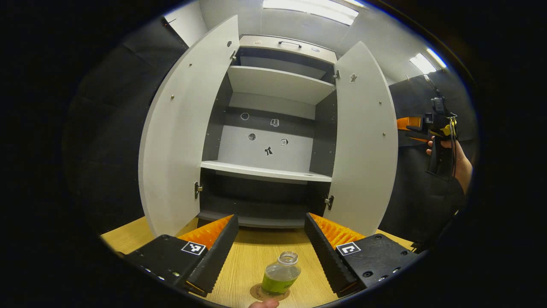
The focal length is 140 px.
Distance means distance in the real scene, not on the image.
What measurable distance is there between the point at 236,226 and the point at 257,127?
0.586 metres

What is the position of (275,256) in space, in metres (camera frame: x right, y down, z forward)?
(0.008, 0.392, 0.347)

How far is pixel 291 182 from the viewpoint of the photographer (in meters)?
0.672

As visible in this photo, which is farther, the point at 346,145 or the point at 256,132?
the point at 256,132

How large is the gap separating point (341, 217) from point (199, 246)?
1.339ft

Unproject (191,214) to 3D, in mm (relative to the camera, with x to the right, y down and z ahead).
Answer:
(-238, 194, 313)

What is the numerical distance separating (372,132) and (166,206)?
0.514 m

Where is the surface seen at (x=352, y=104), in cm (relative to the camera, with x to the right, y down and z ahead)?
(26.5, -19.5, 36.8)

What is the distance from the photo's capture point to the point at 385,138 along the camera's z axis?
0.236 m

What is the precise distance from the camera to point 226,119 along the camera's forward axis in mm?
638

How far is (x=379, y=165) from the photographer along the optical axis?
0.822 ft

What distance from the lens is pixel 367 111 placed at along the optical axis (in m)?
0.300

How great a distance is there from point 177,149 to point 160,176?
3.11 inches

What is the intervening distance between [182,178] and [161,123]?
165 millimetres

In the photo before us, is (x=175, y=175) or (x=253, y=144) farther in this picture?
(x=253, y=144)

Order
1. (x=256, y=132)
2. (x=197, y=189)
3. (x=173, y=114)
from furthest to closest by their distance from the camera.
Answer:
1. (x=256, y=132)
2. (x=197, y=189)
3. (x=173, y=114)

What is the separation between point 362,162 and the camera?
1.035 ft

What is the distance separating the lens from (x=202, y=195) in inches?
16.42

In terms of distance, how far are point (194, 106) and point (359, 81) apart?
0.495 meters

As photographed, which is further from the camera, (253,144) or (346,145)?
(253,144)

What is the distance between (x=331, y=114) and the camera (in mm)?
520

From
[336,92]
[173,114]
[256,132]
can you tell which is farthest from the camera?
[256,132]

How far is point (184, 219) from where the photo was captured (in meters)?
0.266
